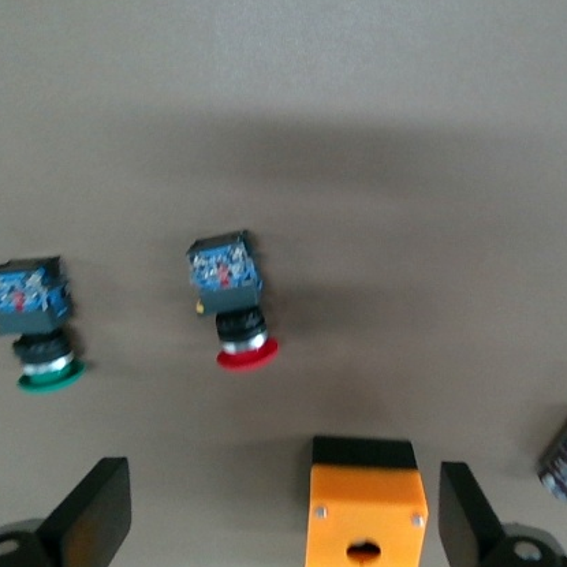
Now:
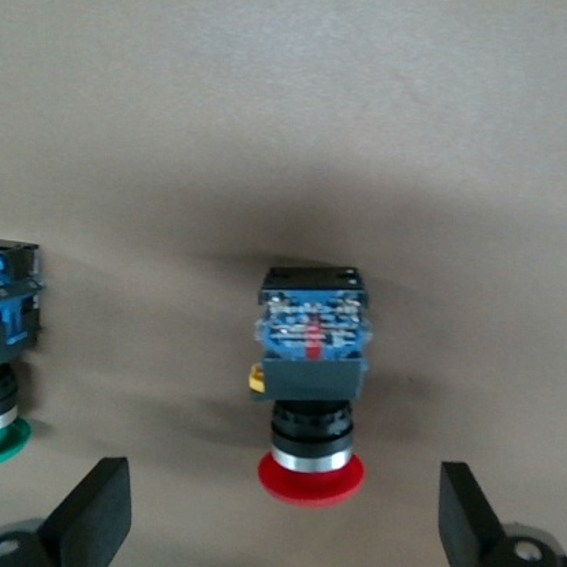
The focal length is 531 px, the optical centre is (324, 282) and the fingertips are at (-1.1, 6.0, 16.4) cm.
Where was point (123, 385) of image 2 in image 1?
[131, 329]
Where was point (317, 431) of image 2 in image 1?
[240, 327]
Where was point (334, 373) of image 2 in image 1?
[240, 292]
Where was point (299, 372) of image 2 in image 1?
[220, 296]
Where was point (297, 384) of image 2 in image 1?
[221, 303]
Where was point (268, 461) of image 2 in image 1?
[221, 350]
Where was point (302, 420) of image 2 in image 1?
[229, 323]
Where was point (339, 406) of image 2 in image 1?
[251, 310]
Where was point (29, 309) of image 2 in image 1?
[64, 294]
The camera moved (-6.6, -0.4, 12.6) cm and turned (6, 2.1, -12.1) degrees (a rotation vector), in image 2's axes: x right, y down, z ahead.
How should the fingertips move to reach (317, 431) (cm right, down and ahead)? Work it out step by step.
Match in image 1: (240, 327)
Lens distortion: small
Without the rotation = (240, 327) rotated by (-6, -2.1, 12.1) degrees = (205, 363)
Shift in x = 205 - 317 = -112 px
Pixels from centre = 205 - 324 = -119 px
Depth = (focal length * move right - pixels from centre * move ahead) / shift = (531 * (-6.6) - (-119) * 12.6) / (-112) = (-3504.6 - (-1499.4)) / (-112) = -2005.2 / (-112) = 17.9 cm
Right of the camera = (x - centre x) * depth / focal length = (317 - 324) * 17.9 / 531 = -0.2 cm
Down from the camera = (y - centre y) * depth / focal length = (431 - 282) * 17.9 / 531 = 5.0 cm
From the fingertips = (right, down, depth) - fingertips = (-0.2, 5.0, 17.9) - (-1.1, 6.0, 16.4) = (0.9, -1.0, 1.5) cm
If I closed now, would that point be between the fingertips? no
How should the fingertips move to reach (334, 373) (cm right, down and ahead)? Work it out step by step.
Match in image 1: (240, 292)
Lens distortion: small
Without the rotation = (240, 292) rotated by (-6, -2.1, 12.1) degrees = (213, 328)
Shift in x = 213 - 334 = -121 px
Pixels from centre = 213 - 324 = -111 px
Depth = (focal length * move right - pixels from centre * move ahead) / shift = (531 * (-6.6) - (-111) * 12.6) / (-121) = (-3504.6 - (-1398.6)) / (-121) = -2106 / (-121) = 17.4 cm
Right of the camera = (x - centre x) * depth / focal length = (334 - 324) * 17.4 / 531 = 0.3 cm
Down from the camera = (y - centre y) * depth / focal length = (373 - 282) * 17.4 / 531 = 3.0 cm
From the fingertips = (right, down, depth) - fingertips = (0.3, 3.0, 17.4) - (-1.1, 6.0, 16.4) = (1.4, -3.0, 1.0) cm
If I closed now, would that point be between the fingertips? no
